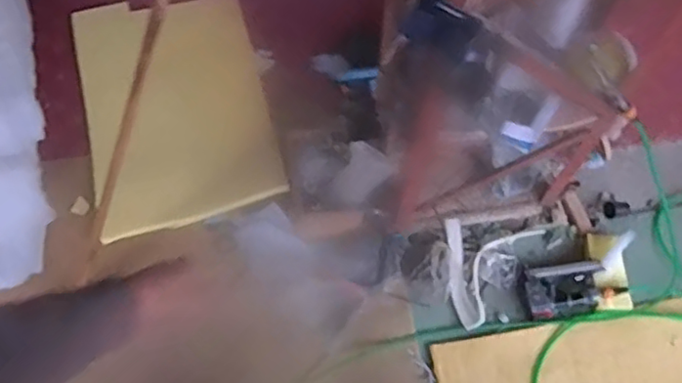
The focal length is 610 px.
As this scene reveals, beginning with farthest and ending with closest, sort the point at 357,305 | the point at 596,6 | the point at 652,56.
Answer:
1. the point at 652,56
2. the point at 357,305
3. the point at 596,6

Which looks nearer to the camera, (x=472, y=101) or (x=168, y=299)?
(x=472, y=101)

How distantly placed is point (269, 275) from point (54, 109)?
32.19 inches

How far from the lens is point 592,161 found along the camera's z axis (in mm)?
1694

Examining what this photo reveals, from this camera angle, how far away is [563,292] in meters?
1.55

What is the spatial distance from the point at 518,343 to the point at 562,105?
65.8 centimetres

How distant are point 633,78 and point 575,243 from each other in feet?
1.94

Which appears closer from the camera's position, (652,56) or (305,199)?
(305,199)

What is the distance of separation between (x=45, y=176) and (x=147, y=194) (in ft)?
0.90

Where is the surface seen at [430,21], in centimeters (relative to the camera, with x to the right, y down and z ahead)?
(12.3, -23.4, 84.9)

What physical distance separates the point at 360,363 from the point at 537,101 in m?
0.76

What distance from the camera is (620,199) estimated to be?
1695 millimetres

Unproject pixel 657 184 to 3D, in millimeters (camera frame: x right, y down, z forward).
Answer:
(838, -20, 1673)

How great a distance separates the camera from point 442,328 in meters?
1.54

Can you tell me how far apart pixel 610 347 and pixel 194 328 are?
1027 mm

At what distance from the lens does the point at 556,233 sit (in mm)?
1582

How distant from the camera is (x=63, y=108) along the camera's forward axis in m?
1.78

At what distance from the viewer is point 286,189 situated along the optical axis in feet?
5.28

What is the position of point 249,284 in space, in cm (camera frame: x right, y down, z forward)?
(-23.7, 24.1, 157.9)

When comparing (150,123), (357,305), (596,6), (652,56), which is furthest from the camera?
(652,56)

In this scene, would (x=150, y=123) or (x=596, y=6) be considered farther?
(x=150, y=123)

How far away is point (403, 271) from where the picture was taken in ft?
4.96

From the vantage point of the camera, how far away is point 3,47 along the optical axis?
4.828 ft
